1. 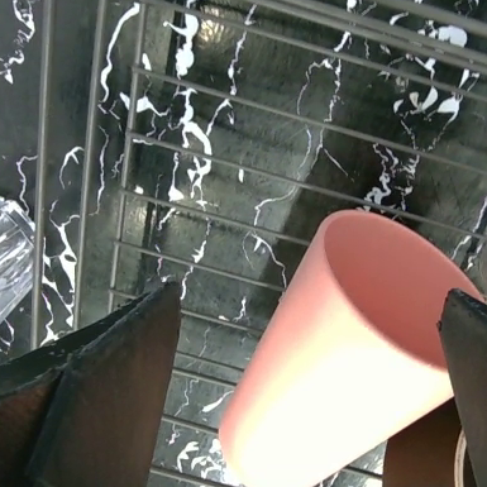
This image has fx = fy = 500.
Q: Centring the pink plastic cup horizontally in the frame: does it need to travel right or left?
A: left
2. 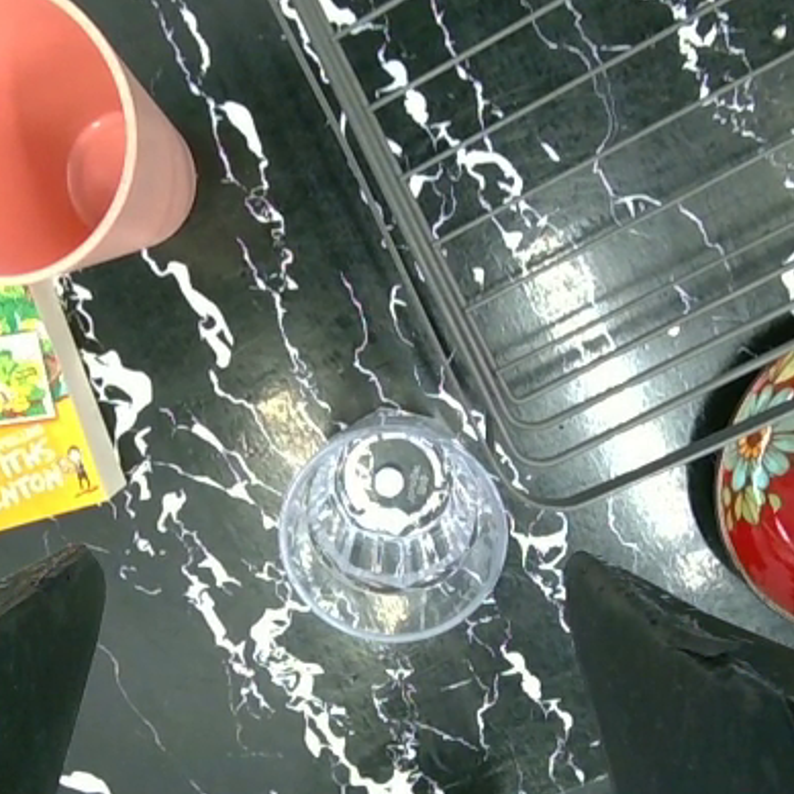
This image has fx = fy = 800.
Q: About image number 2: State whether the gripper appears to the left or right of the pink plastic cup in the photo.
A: right
